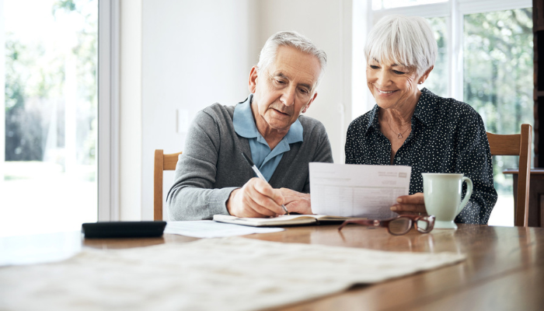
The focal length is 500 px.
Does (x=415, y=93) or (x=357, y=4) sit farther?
(x=357, y=4)

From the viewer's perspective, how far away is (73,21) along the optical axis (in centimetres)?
247

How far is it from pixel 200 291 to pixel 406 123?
1.29 metres

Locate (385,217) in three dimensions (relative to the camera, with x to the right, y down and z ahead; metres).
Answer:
(0.25, 0.14, 1.11)

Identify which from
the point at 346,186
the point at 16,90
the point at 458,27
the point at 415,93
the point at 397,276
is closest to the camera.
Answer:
the point at 397,276

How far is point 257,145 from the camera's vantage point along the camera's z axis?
1.55 m

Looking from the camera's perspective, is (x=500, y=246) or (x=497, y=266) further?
(x=500, y=246)

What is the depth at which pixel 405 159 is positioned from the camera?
1529 mm

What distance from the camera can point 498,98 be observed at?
120 inches

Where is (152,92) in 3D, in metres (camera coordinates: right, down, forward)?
(-0.62, -0.33, 2.58)

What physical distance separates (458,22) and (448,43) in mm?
142

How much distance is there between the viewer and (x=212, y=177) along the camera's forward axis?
4.67 feet

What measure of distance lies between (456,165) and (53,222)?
187 centimetres

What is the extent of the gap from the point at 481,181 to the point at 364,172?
488mm

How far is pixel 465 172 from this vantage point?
1.40m

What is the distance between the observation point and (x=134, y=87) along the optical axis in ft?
8.38

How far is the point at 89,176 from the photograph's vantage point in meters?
2.54

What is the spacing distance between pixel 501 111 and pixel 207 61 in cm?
180

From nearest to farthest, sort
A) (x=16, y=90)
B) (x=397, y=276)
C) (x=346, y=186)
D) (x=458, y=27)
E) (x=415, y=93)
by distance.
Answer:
(x=397, y=276)
(x=346, y=186)
(x=415, y=93)
(x=16, y=90)
(x=458, y=27)

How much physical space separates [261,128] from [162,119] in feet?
3.94

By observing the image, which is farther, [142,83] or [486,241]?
[142,83]

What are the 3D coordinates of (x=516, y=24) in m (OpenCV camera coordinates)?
(1.46, -0.78, 2.99)

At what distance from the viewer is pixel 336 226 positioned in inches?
41.0
